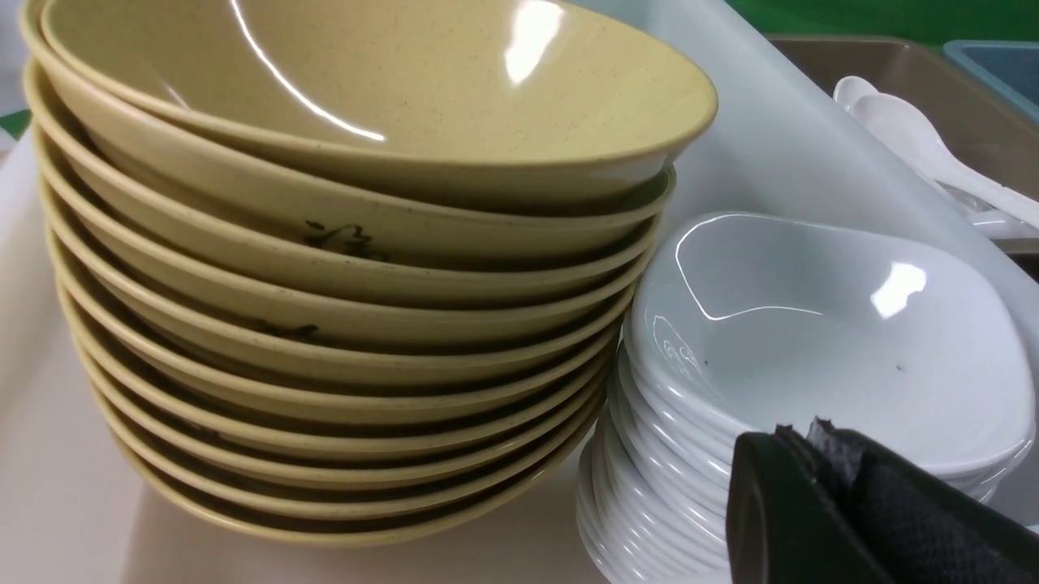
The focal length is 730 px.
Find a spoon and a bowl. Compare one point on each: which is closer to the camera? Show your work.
Spoon: pixel (896, 122), depth: about 53.0 cm
Bowl: pixel (420, 126), depth: about 34.3 cm
Comparison: 34.3 < 53.0
Closer: bowl
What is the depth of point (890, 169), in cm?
36.9
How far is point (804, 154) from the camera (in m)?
0.410
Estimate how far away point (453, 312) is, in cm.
20.3
